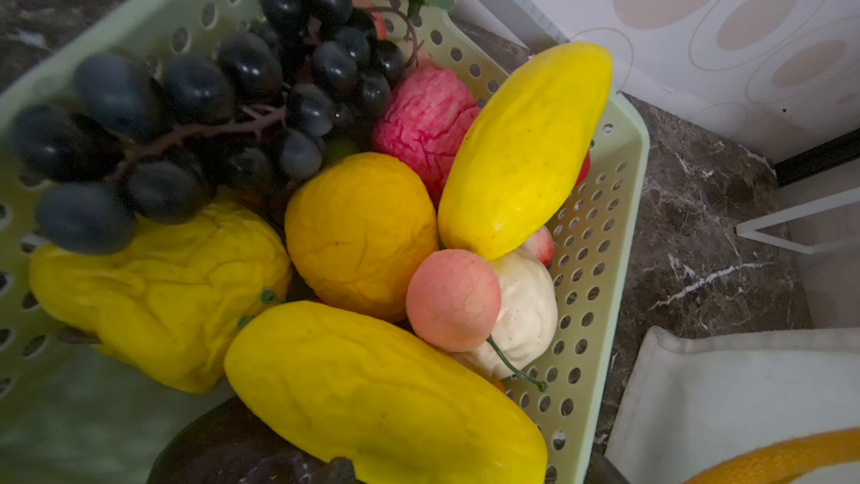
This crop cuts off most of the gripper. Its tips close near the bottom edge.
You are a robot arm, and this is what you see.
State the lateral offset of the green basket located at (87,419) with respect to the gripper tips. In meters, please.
0.150 meters to the left.

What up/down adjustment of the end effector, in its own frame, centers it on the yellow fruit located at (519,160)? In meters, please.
0.071 meters up.

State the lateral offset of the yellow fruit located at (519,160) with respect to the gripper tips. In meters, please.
0.023 meters to the right.

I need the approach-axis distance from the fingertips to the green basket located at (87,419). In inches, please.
Roughly 1.4 inches.

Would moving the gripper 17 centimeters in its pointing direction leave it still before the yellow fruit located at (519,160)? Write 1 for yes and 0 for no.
0

